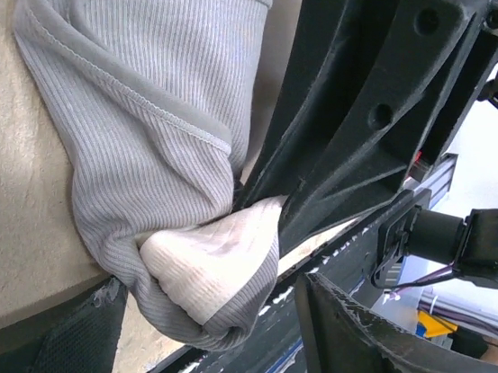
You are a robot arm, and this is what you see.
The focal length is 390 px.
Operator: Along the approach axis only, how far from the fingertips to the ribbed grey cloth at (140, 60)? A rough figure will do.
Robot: Around 4 centimeters forward.
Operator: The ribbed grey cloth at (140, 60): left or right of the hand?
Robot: Left, as far as I can tell.
